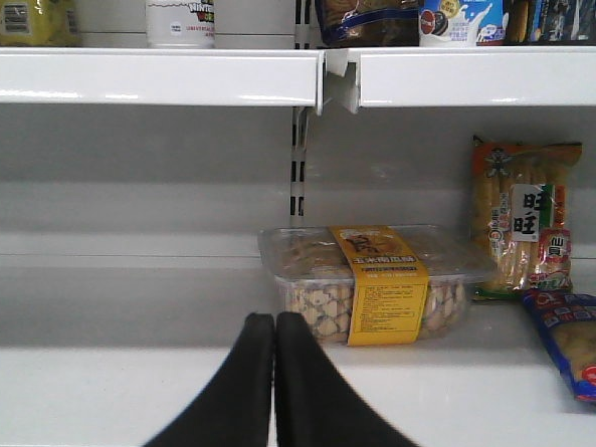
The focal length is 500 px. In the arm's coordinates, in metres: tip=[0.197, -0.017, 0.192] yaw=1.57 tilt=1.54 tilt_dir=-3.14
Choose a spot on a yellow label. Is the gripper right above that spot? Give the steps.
Yellow label: at (391, 278)
Spot straight below the gripper: below the picture
Gap right in the picture ≈ 0.118 m
Gap up in the picture ≈ 0.324 m
Picture right, in the arm's axes = (cos(yaw), sin(yaw)) = (cos(1.57), sin(1.57)) = (0.001, 1.000)
Picture up, in the arm's axes = (-sin(yaw), cos(yaw)) = (-1.000, 0.001)
Move = gap right × picture right + gap up × picture up = 0.118 × (0.001, 1.000) + 0.324 × (-1.000, 0.001) = (-0.324, 0.118) m
New position = tip + move = (0.197, -0.017) + (-0.324, 0.118) = (-0.127, 0.101) m
Length of the move = √((-0.324)² + 0.118²) = 0.345 m
Lined up (within 0.02 m)? 0.345 ≥ 0.02, so no
